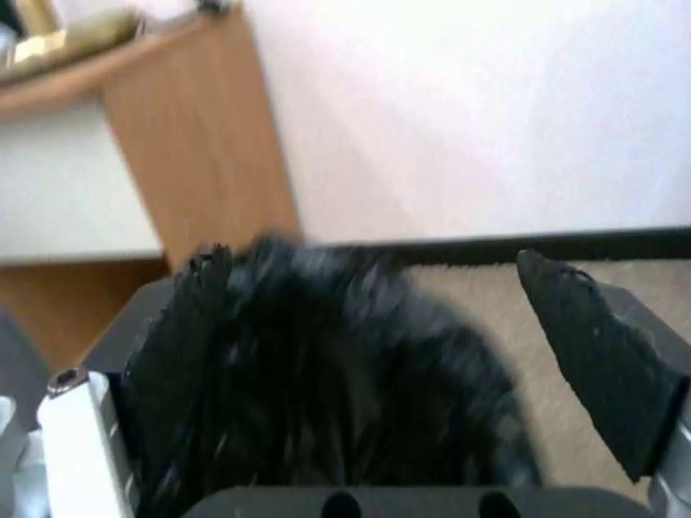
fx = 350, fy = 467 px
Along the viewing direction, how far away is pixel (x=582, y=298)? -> Approximately 9.2cm.
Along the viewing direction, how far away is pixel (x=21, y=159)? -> Approximately 39.8cm.
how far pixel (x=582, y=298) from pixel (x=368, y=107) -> Approximately 58.3cm.
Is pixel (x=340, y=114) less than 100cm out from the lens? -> Yes.
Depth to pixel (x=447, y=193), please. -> Approximately 67.4cm.
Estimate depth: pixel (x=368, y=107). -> Approximately 63.2cm.
